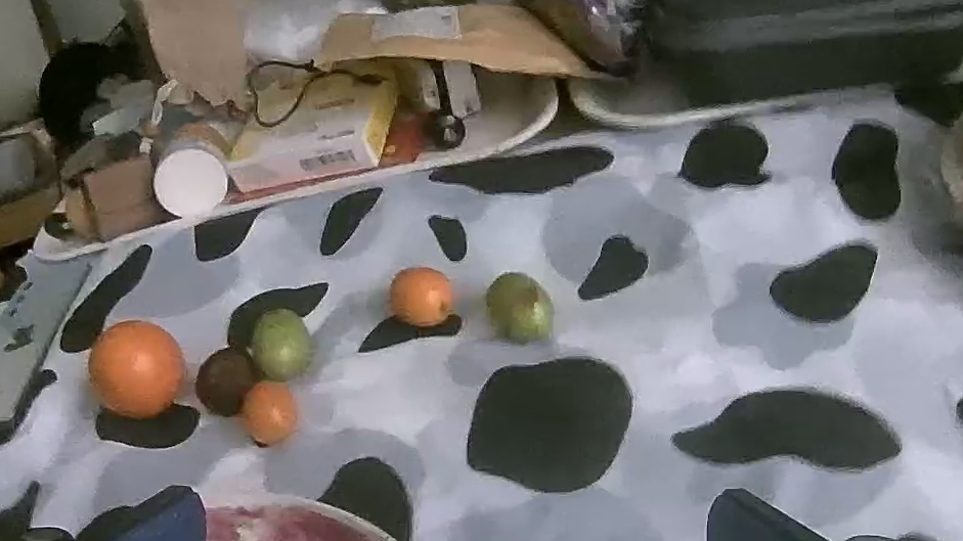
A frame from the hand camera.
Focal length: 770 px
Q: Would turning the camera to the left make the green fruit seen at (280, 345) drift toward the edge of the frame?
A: no
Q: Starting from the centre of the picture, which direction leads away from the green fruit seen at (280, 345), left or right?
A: right
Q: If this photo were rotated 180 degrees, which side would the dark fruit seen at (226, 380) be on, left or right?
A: right
